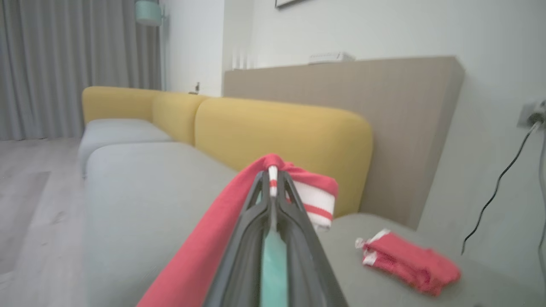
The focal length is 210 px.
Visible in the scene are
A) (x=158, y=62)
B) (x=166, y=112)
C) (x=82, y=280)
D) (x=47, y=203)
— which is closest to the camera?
(x=82, y=280)

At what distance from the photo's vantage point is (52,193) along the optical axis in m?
1.238

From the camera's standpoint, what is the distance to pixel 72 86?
2456mm

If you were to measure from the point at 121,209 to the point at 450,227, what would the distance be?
4.098 ft

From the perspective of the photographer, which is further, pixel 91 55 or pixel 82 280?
pixel 91 55

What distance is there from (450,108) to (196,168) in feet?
3.434

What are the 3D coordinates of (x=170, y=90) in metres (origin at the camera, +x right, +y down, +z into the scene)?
(-1.388, -0.980, 2.775)

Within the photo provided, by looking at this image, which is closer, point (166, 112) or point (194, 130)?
point (194, 130)

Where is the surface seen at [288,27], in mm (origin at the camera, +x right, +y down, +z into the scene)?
(104, -970, 1468)

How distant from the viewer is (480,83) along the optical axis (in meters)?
0.767

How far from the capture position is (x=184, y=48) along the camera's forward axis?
223.7 centimetres

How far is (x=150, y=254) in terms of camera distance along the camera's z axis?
0.437 meters

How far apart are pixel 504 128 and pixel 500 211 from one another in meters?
0.315

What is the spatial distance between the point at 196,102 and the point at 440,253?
1534 mm

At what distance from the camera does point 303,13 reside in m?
1.353

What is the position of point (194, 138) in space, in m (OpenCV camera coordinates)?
(-0.577, -0.177, 1.506)

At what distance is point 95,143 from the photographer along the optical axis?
4.139 feet

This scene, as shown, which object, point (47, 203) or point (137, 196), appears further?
point (47, 203)

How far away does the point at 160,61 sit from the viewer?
9.881 ft

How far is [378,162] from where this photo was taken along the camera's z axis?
33.33 inches

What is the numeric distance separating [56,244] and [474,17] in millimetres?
1950

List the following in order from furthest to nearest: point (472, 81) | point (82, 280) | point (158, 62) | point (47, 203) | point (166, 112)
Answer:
point (158, 62) > point (166, 112) > point (47, 203) > point (472, 81) > point (82, 280)

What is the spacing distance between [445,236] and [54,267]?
63.43 inches
